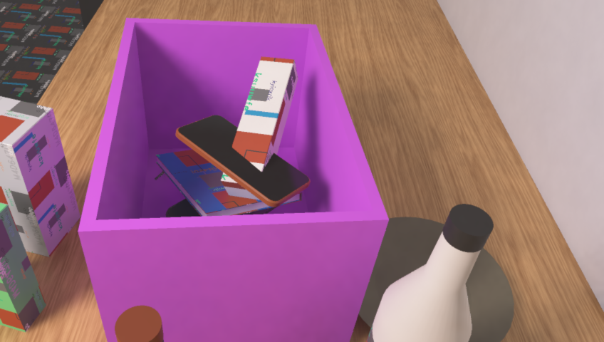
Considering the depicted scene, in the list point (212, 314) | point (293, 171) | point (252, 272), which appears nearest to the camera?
point (252, 272)

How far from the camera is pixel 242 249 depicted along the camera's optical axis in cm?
45.2

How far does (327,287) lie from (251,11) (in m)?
0.904

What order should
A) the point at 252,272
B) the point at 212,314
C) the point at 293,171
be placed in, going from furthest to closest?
1. the point at 293,171
2. the point at 212,314
3. the point at 252,272

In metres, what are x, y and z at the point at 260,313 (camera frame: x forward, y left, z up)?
(0.523, 0.043, -0.145)

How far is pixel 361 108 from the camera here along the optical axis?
3.216ft

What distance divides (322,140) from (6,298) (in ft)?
1.289

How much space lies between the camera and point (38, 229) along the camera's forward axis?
0.614 metres

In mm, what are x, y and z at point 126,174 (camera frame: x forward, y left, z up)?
(582, 200, -4)

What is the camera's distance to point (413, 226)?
0.734 meters

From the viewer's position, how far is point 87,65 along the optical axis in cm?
98.9

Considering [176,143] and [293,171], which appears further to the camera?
[176,143]

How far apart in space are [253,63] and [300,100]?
0.098 meters

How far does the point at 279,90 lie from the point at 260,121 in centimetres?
4.9

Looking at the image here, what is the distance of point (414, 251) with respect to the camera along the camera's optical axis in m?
0.717

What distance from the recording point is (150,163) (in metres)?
0.795

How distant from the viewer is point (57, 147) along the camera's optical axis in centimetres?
60.9

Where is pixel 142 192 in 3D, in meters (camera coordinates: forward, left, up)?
(0.722, 0.226, -0.030)

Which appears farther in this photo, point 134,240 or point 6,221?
point 6,221

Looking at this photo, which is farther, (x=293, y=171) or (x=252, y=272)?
(x=293, y=171)

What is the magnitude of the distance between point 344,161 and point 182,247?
0.202 meters

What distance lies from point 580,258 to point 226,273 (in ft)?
1.776

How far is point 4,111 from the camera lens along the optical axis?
0.568 m
